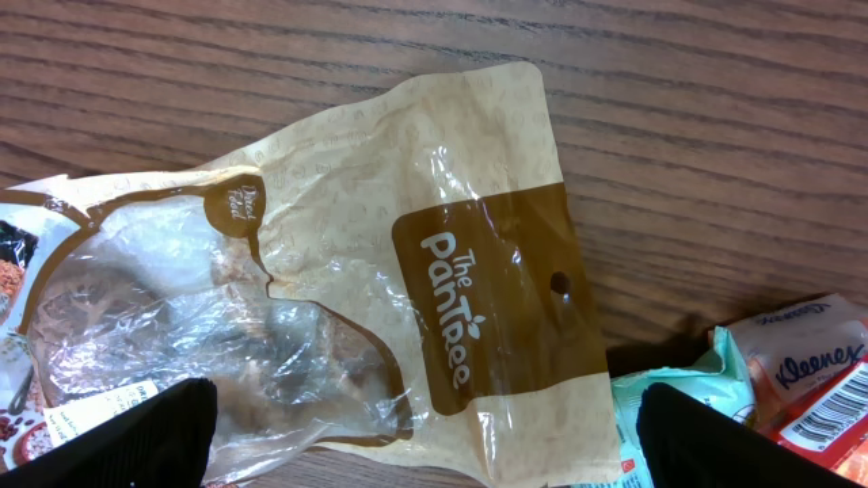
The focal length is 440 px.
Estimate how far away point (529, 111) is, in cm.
15.5
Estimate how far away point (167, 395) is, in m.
0.081
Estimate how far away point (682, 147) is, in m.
0.158
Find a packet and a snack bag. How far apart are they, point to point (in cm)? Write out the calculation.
Packet: at (342, 271), depth ≈ 14.7 cm
Snack bag: at (715, 381), depth ≈ 14.9 cm
Difference across the image ≈ 13.2 cm
Depth difference = 14.9 - 14.7 = 0.2 cm
Total distance = √(difference across the image² + depth difference²) = √(13.2² + 0.2²) = 13.2 cm
